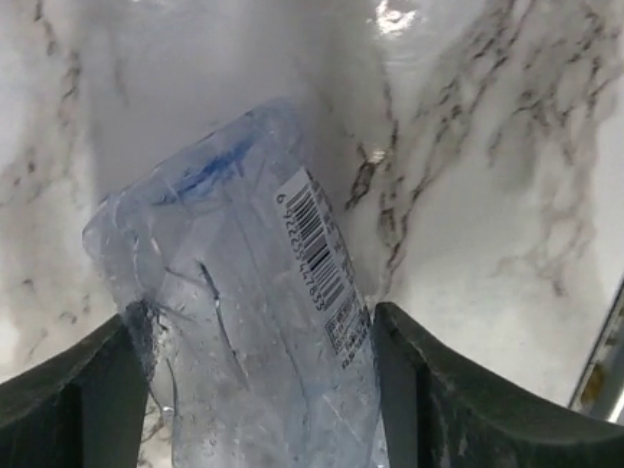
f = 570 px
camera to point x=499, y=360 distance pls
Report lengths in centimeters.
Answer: Point x=499, y=360 sits about 17.3 centimeters away.
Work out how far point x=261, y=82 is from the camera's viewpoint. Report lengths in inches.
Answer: 5.1 inches, roughly.
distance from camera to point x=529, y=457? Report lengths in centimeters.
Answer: Looks like 4.4 centimeters.
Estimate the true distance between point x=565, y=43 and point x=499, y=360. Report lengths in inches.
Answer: ~3.6 inches
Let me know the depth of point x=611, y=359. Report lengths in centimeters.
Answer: Estimated at 19.0 centimeters.
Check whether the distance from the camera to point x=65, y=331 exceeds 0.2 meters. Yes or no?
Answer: No.
